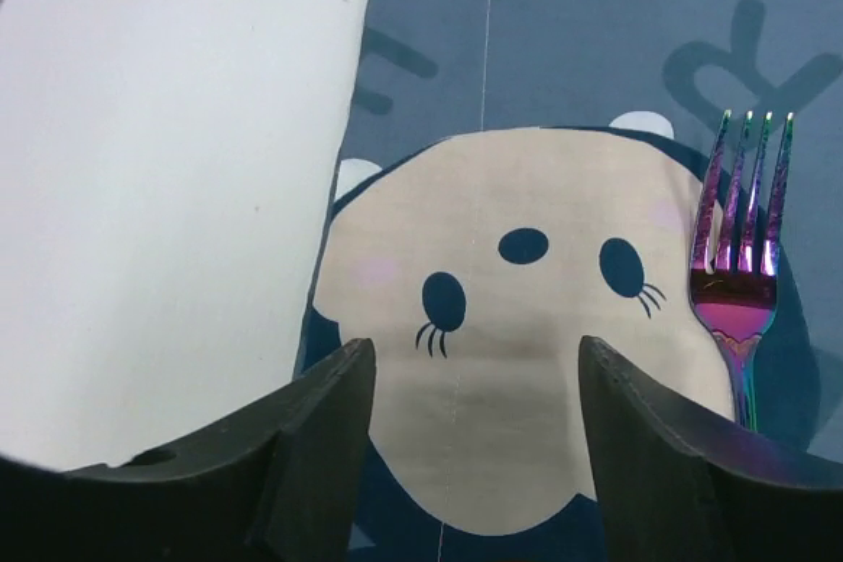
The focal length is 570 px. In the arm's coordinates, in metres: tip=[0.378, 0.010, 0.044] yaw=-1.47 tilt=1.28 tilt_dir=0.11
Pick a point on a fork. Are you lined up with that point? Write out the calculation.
Fork: pixel (742, 266)
Where the gripper would land, going straight down: (477, 371)
Error right in the picture ≈ 0.081 m
Error up in the picture ≈ 0.031 m
Picture right, in the arm's axes = (cos(yaw), sin(yaw)) = (cos(-1.47), sin(-1.47)) = (0.101, -0.995)
Picture up, in the arm's axes = (-sin(yaw), cos(yaw)) = (0.995, 0.101)
Move = error right × picture right + error up × picture up = 0.081 × (0.101, -0.995) + 0.031 × (0.995, 0.101) = (0.039, -0.077) m
Goal = tip + move = (0.378, 0.010) + (0.039, -0.077) = (0.417, -0.067) m
Length of the move = √(0.039² + (-0.077)²) = 0.086 m
Lined up (within 0.02 m)? 0.086 ≥ 0.02, so no
